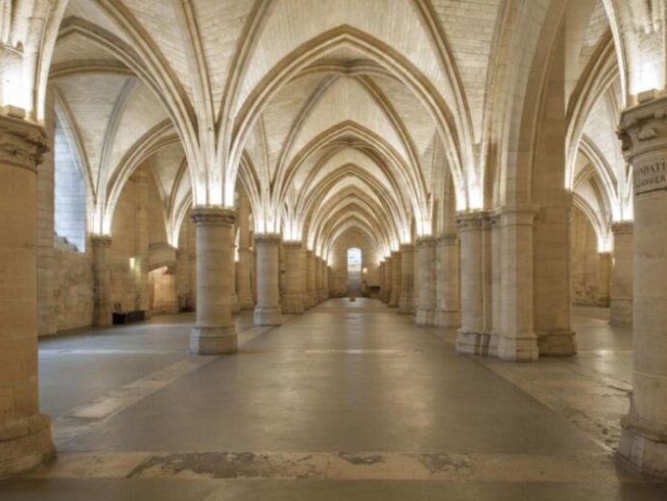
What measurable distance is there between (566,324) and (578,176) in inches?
703

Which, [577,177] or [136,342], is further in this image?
[577,177]

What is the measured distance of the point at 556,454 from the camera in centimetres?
579

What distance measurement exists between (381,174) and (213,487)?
2857 centimetres

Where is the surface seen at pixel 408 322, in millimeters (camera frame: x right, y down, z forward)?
(3238, 3067, 23808)

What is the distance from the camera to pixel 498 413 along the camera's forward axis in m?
7.46

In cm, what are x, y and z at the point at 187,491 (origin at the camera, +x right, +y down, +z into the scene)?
(-127, 210, 486)

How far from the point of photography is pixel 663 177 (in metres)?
5.13

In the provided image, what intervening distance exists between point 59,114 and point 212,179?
33.0 ft

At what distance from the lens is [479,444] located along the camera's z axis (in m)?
6.10

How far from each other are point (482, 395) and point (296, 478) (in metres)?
4.38

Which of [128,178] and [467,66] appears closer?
[467,66]

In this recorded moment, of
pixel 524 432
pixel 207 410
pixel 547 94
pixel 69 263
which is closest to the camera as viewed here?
pixel 524 432

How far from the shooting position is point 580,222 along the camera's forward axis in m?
36.7

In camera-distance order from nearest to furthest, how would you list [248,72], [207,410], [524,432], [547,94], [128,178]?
[524,432], [207,410], [547,94], [248,72], [128,178]

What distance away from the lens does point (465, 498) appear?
465cm

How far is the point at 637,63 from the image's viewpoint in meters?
5.35

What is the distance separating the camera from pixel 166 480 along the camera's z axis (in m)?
5.12

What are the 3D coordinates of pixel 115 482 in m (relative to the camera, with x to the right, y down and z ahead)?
(-1.99, 2.12, 5.09)

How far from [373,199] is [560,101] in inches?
1173

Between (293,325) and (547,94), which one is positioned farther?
(293,325)

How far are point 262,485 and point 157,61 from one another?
11473 mm

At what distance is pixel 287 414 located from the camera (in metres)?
7.46
